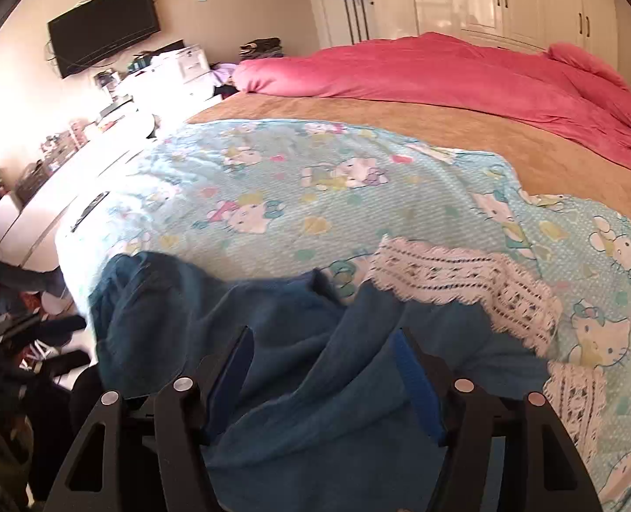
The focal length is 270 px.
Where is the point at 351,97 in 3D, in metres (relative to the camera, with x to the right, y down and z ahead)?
(0.094, -0.429, 0.629)

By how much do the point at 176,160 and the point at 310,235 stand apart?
0.464 m

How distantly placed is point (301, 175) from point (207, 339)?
10.52 inches

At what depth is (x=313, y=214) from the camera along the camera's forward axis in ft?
1.054

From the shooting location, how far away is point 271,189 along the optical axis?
1.243 ft

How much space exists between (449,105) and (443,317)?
58.2cm

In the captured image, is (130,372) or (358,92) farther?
(358,92)

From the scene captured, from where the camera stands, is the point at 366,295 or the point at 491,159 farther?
the point at 491,159

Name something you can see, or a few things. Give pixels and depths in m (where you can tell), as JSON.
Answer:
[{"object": "pants", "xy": [282, 326], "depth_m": 0.213}, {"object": "cluttered desk", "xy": [106, 125]}, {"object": "wall television", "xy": [103, 29]}]

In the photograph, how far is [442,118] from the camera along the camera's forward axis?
47.5 cm

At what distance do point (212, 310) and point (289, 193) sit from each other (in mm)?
197

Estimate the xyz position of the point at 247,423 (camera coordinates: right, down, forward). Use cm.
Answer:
(-5.0, 12.0, 16.2)

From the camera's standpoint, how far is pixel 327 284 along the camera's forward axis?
23.8cm

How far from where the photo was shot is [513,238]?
0.788 feet

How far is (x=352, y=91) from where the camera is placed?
2.025ft

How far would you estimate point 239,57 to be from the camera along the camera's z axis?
1839 millimetres

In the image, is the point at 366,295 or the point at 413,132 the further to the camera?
the point at 413,132

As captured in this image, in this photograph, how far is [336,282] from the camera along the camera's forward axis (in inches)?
9.77
